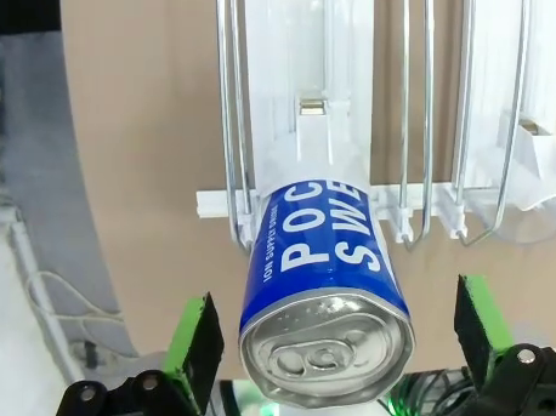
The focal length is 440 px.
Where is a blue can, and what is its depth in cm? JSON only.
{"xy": [318, 286], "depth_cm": 11.4}
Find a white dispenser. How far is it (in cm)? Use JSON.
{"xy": [295, 44], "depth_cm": 21.5}
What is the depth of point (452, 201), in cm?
24.6
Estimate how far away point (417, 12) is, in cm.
21.7
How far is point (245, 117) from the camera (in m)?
0.234
